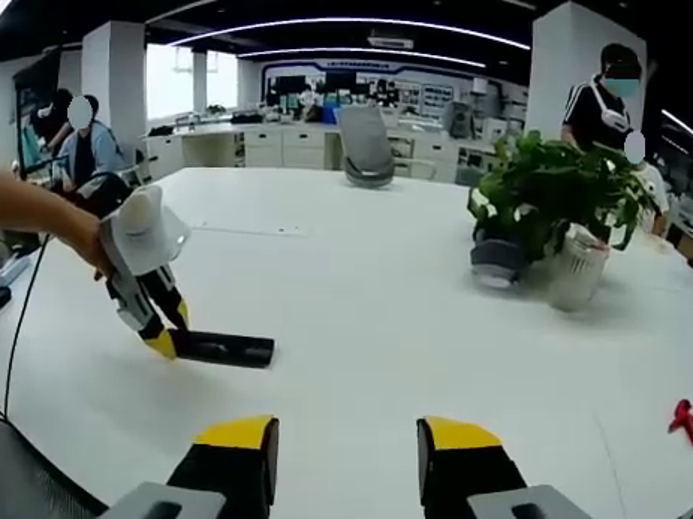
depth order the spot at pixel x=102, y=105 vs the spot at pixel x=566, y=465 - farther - The spot at pixel x=102, y=105.
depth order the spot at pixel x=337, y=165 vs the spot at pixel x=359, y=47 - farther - The spot at pixel x=359, y=47.
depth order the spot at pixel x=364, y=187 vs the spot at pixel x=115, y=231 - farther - The spot at pixel x=364, y=187.
